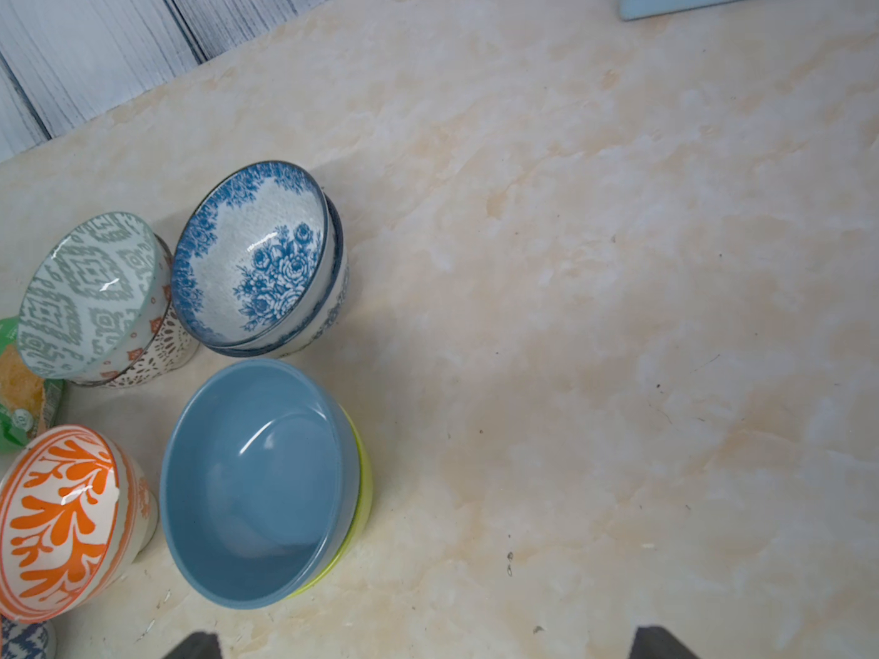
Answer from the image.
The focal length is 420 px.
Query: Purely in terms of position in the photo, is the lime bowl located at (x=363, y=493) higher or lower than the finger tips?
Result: Higher.
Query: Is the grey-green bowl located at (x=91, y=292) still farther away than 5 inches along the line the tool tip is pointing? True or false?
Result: True.
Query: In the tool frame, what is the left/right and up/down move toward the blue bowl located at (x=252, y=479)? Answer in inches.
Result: Left: 4.1 inches, down: 2.9 inches.
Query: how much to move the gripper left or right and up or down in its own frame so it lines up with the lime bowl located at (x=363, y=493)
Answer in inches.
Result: Left: 1.2 inches, down: 2.4 inches.
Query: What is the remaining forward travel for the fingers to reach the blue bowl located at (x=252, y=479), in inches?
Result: 5.6 inches.
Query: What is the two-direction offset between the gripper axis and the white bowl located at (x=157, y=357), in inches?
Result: Left: 7.2 inches, down: 1.0 inches.
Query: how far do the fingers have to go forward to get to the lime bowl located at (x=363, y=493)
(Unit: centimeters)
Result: 11.6 centimeters.
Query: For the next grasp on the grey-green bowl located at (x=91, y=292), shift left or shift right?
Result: Left.
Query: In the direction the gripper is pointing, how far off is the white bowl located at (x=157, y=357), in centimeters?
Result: 20.6 centimeters.
